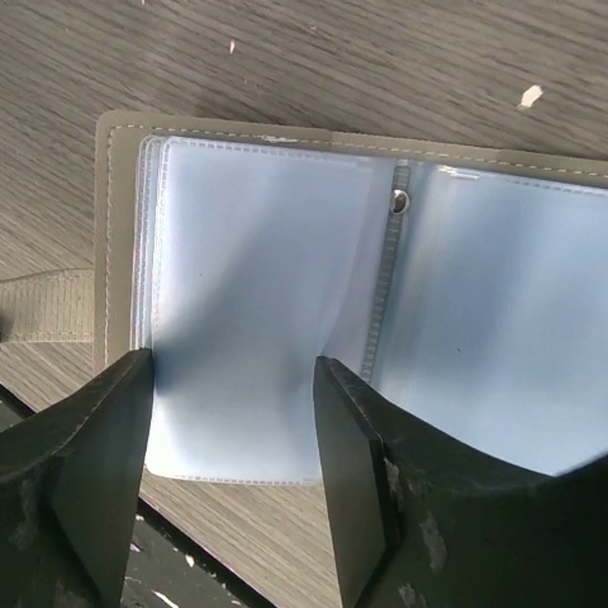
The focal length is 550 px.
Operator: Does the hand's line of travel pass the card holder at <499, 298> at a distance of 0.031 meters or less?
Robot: no
